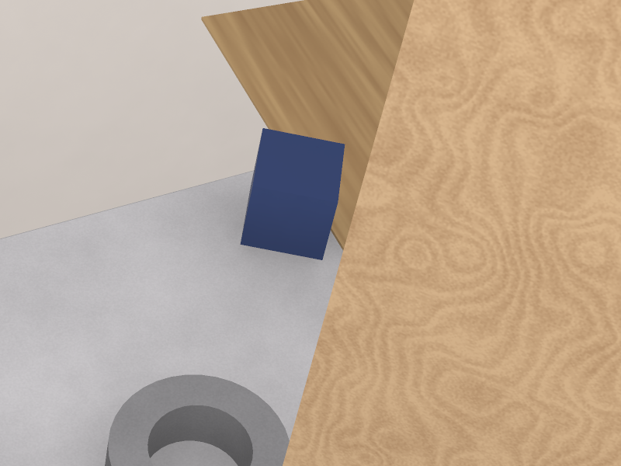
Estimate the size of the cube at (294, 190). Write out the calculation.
Real span ≈ 4.2 cm
Endpoints: (282, 252), (305, 136)
Span in pixels = √((305 − 282)² + (252 − 136)²) = 118 px
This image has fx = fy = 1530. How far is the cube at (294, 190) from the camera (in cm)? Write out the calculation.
Depth = focal length × real span / span in pixels = 1530 × 4.2 / 118 = 54.5 cm
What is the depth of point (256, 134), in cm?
109.6
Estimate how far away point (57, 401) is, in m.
0.488
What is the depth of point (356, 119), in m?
0.602
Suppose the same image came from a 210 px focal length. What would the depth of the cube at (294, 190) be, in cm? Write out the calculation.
Depth = focal length × real span / span in pixels = 210 × 4.2 / 118 = 7.5 cm
